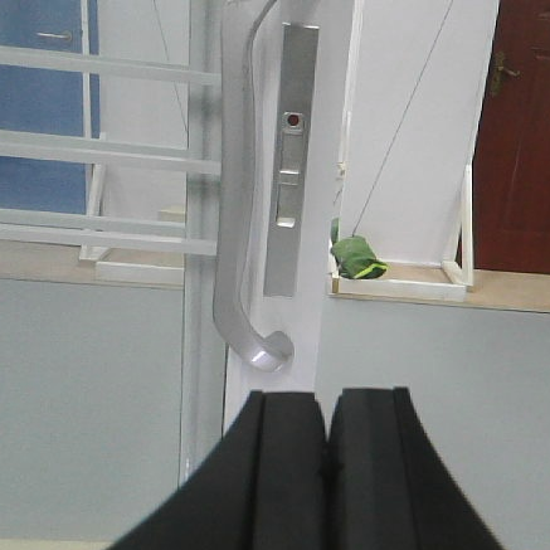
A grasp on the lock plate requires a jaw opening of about 2.5cm.
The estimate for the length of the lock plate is 21.6cm.
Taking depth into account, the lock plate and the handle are 7.0cm apart.
